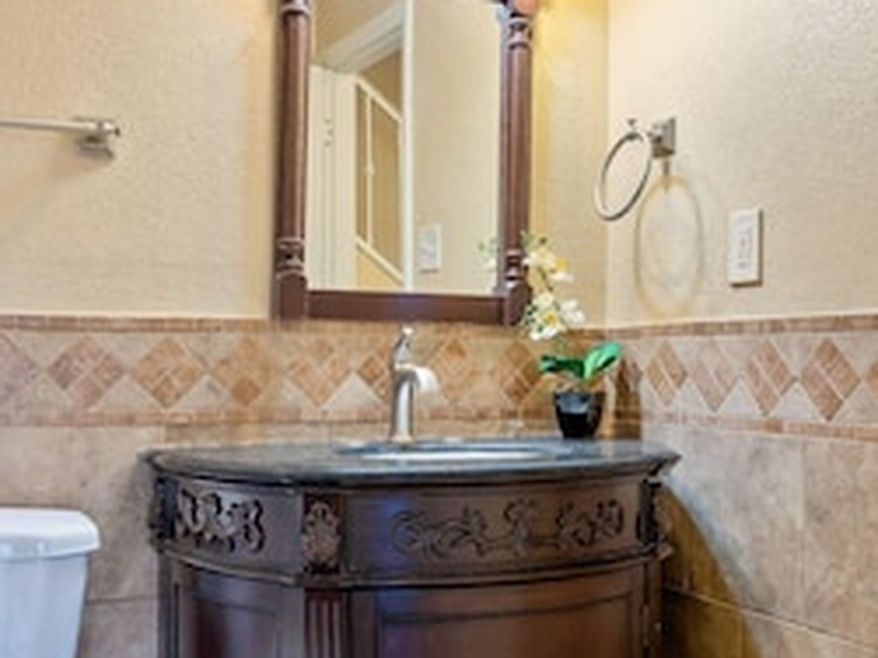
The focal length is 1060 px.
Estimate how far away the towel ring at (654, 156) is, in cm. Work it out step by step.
Edges: (676, 117), (602, 220)
Actual span: about 25.7 cm
Span in pixels = sqrt((676 - 602)^2 + (220 - 117)^2) = 127 px
Distance from the camera = focal length * actual span / span in pixels = 1060 * 25.7 / 127 = 214.5 cm
